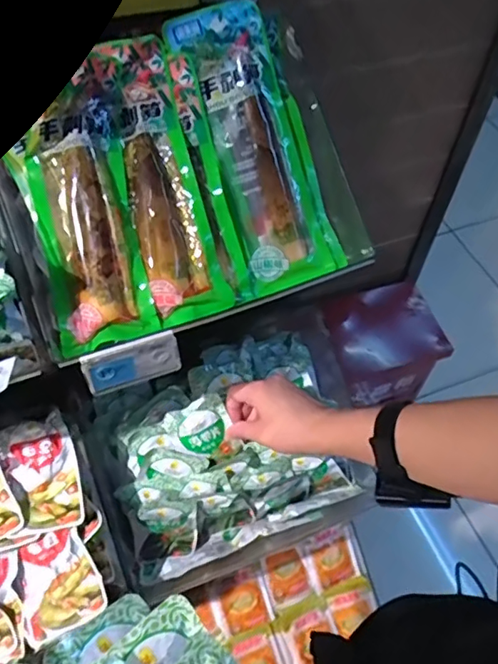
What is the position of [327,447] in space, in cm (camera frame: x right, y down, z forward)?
(7.7, 11.4, 53.5)

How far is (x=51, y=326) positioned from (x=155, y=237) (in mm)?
119

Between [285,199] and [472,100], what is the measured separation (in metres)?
0.580

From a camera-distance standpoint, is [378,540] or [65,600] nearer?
[65,600]

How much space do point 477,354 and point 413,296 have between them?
2.635ft

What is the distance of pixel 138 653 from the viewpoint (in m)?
0.321

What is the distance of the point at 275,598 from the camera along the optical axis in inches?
29.83

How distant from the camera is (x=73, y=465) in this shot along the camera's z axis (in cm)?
55.9

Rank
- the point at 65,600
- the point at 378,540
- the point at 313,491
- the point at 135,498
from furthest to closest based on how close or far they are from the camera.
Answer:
the point at 378,540 → the point at 313,491 → the point at 135,498 → the point at 65,600

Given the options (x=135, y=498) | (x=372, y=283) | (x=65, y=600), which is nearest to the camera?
(x=65, y=600)

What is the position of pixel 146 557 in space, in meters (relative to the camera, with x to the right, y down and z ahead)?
(-0.122, 0.269, 0.649)

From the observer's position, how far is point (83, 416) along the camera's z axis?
64.9 cm

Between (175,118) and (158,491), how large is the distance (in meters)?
0.402

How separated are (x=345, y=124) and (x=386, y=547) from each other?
717 mm

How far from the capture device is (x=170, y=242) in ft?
1.611

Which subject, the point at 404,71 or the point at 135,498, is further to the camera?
the point at 404,71

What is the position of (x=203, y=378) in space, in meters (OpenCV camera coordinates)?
(-0.054, 0.055, 0.642)

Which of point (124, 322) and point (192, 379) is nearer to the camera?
point (124, 322)

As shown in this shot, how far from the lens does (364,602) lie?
2.561 feet

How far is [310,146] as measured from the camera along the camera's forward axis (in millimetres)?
532

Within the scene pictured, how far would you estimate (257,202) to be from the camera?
1.726ft

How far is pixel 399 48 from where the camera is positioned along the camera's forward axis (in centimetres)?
84.0

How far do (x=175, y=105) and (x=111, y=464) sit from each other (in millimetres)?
406
